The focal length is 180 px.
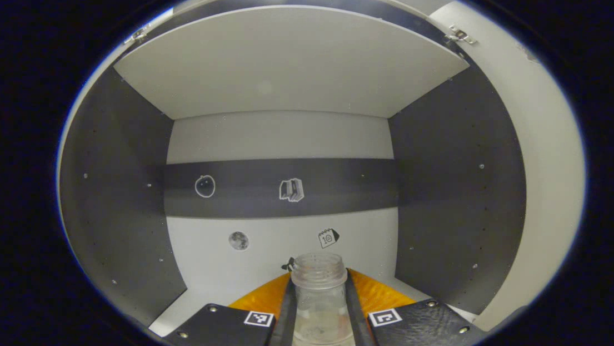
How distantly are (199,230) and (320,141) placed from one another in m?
0.319

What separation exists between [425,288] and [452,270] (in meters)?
0.092

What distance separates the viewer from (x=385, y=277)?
33.3cm

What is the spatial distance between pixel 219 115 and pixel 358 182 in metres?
0.331

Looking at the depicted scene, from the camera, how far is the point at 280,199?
0.322 meters

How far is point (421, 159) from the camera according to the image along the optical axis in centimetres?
28.1

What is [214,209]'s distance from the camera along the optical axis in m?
0.300

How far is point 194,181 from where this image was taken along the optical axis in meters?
0.300

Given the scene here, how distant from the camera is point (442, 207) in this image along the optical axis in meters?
0.226

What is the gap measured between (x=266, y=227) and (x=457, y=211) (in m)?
0.332

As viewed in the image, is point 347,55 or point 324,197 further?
point 324,197

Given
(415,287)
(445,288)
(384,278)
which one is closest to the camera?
(445,288)

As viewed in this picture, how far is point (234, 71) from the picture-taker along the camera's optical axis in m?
0.203

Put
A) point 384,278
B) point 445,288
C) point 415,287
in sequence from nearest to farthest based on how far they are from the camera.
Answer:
1. point 445,288
2. point 415,287
3. point 384,278

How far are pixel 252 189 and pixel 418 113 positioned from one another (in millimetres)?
357

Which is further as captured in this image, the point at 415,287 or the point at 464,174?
the point at 415,287

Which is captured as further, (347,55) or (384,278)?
(384,278)

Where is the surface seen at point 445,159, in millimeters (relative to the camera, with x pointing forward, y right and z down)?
(221, 222, -28)

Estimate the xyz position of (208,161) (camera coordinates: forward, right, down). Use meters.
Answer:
(0.311, -0.193, -0.029)

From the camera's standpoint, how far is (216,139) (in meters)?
0.319

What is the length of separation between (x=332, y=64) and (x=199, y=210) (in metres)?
0.364

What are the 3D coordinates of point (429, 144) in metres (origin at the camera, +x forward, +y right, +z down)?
(0.256, 0.215, -0.061)

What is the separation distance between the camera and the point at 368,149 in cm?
36.4
